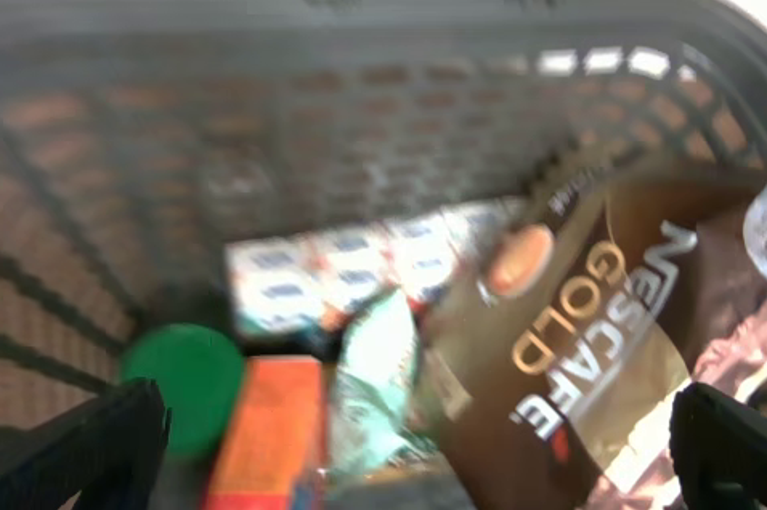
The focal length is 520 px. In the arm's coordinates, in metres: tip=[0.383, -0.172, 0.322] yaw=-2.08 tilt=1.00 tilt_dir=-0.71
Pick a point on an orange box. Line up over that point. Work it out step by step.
Orange box: at (265, 480)
Spot straight below the gripper: (299, 473)
Gap right in the image ≈ -0.016 m
Gap up in the image ≈ -0.003 m
Image right, in the arm's axes = (cos(yaw), sin(yaw)) = (cos(-2.08), sin(-2.08)) = (-0.487, -0.873)
Image up, in the arm's axes = (-sin(yaw), cos(yaw)) = (0.873, -0.487)
Move = gap right × image right + gap up × image up = -0.016 × (-0.487, -0.873) + (-0.003) × (0.873, -0.487) = (0.005, 0.015) m
Goal = tip + move = (0.383, -0.172) + (0.005, 0.015) = (0.388, -0.157) m
Length of the move = √(0.005² + 0.015²) = 0.016 m
Lined up to begin with (within 0.02 m)? 0.016 < 0.02, so yes
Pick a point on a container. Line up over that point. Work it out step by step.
Container: at (148, 121)
Spot straight below the gripper: (299, 473)
Gap right in the image ≈ -0.092 m
Gap up in the image ≈ 0.138 m
Image right, in the arm's axes = (cos(yaw), sin(yaw)) = (cos(-2.08), sin(-2.08)) = (-0.487, -0.873)
Image up, in the arm's axes = (-sin(yaw), cos(yaw)) = (0.873, -0.487)
Move = gap right × image right + gap up × image up = -0.092 × (-0.487, -0.873) + 0.138 × (0.873, -0.487) = (0.165, 0.013) m
Goal = tip + move = (0.383, -0.172) + (0.165, 0.013) = (0.548, -0.159) m
Length of the move = √(0.165² + 0.013²) = 0.166 m
Lined up to begin with (within 0.02 m)? 0.166 ≥ 0.02, so no
